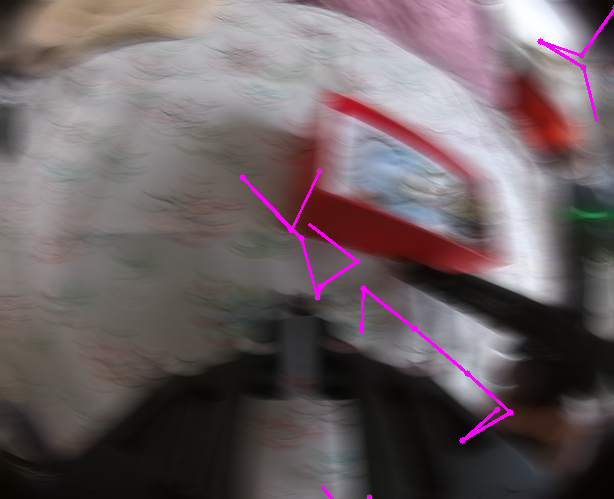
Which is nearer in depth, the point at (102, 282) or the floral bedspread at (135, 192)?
The point at (102, 282)
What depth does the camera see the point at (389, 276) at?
6.9 in
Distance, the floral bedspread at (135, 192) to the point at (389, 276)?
8.0 in
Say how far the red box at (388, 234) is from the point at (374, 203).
0.9 in
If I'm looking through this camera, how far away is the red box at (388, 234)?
5.7 in
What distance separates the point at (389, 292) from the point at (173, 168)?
7.4 in
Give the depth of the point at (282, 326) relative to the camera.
3.6 in
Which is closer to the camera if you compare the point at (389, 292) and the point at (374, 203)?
The point at (374, 203)
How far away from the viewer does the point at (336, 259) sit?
6.5 in
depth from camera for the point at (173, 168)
5.9 in
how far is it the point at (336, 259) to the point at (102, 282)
6.5 in
